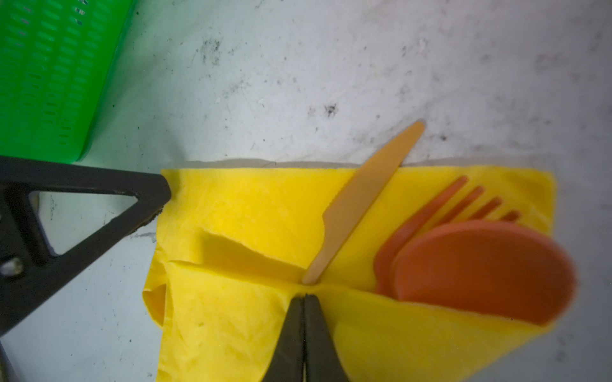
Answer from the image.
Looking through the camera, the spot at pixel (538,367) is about 67 millimeters away.
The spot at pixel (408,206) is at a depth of 82 millimeters.
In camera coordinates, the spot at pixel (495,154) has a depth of 74 millimeters.
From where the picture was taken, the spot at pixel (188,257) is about 131 millimeters away.
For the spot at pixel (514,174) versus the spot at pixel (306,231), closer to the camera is the spot at pixel (514,174).
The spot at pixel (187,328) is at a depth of 110 millimeters.
